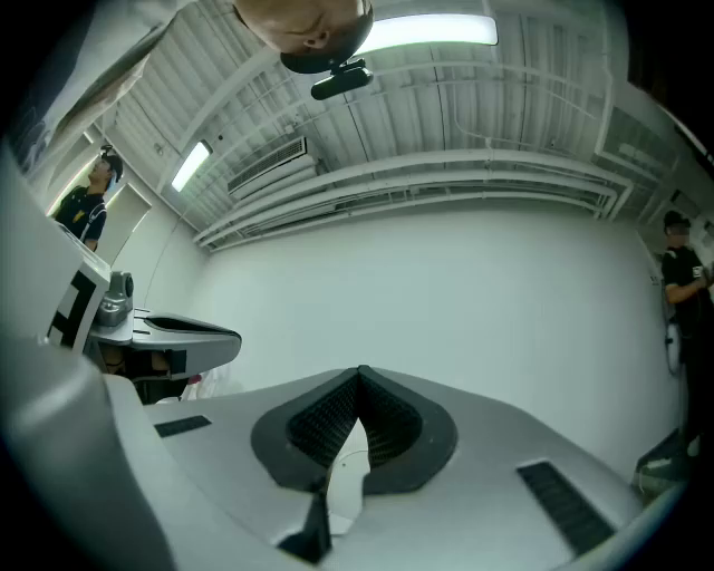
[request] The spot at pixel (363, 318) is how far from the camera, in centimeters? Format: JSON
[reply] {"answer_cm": 111}
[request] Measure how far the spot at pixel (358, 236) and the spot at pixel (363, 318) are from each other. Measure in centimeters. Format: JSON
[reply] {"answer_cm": 80}
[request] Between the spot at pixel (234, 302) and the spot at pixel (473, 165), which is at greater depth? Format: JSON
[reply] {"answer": "spot at pixel (234, 302)"}
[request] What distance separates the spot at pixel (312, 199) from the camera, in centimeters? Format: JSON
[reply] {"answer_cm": 150}
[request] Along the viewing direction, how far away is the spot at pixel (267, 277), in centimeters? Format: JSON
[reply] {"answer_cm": 169}
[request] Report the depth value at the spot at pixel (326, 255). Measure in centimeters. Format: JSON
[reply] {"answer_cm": 155}
